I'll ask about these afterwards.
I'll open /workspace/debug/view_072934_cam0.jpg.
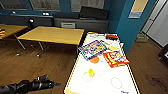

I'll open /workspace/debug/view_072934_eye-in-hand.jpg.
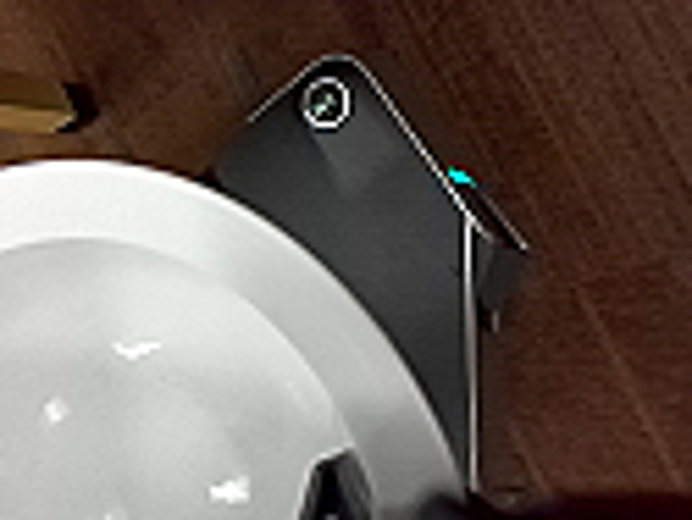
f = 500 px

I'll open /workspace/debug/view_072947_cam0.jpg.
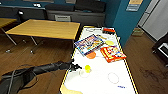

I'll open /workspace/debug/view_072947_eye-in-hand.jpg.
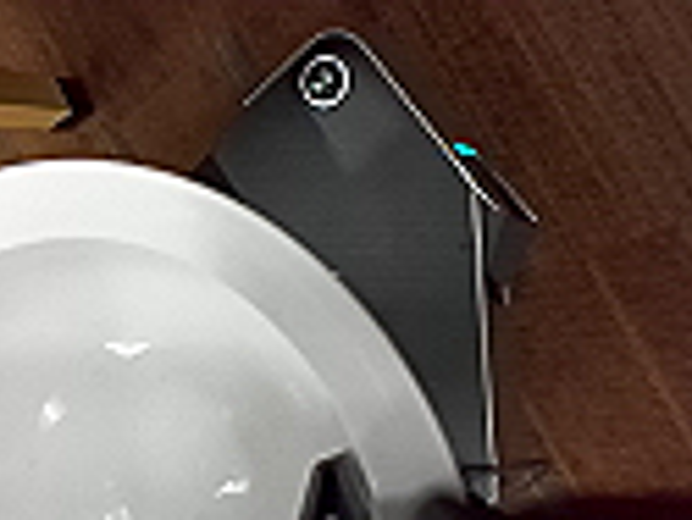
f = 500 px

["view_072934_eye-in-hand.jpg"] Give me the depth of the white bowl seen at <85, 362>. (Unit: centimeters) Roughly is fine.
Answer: Close to 17 centimetres.
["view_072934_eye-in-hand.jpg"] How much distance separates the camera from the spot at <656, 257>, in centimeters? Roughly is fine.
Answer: It's 74 centimetres away.
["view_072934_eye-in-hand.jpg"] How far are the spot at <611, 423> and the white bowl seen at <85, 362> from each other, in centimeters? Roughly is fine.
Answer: I get 81 centimetres.
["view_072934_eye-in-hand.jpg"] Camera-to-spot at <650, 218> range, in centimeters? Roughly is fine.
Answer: The camera is 74 centimetres from the spot at <650, 218>.
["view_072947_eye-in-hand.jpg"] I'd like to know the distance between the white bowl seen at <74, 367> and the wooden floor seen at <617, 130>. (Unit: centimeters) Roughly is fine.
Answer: Estimated: 76 centimetres.
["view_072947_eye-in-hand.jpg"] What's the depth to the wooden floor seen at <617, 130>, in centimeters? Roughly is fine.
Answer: Around 73 centimetres.
